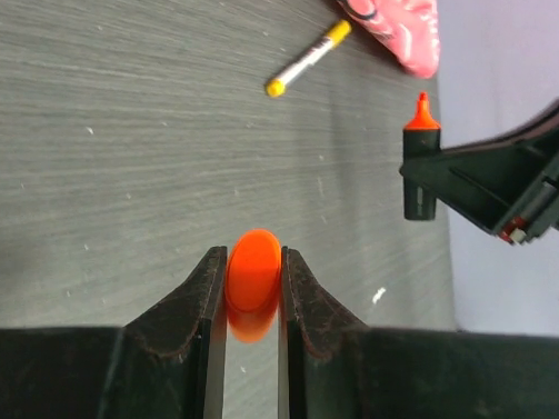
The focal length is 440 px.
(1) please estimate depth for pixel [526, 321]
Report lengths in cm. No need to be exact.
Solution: 68 cm.
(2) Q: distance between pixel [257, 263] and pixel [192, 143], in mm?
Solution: 139 mm.
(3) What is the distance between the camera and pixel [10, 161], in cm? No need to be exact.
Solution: 16 cm.
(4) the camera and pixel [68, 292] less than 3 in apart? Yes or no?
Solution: No.
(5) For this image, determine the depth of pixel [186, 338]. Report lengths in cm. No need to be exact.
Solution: 7 cm.
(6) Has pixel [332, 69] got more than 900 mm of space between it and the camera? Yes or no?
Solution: No.
